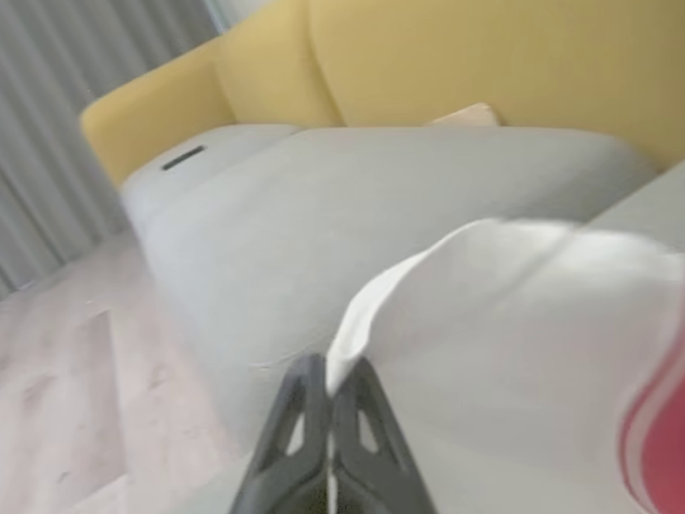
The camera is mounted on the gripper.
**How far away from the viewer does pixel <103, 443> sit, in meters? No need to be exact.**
Pixel <103, 443> sits about 1.4 m away.

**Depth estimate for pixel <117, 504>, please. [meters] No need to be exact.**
The depth is 1.1 m.

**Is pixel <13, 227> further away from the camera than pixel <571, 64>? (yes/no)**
yes

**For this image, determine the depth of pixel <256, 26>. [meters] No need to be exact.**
The depth is 2.0 m.

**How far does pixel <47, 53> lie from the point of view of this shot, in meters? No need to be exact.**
The depth is 3.3 m.

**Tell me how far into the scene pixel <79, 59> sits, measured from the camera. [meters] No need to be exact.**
Maybe 3.4 m.

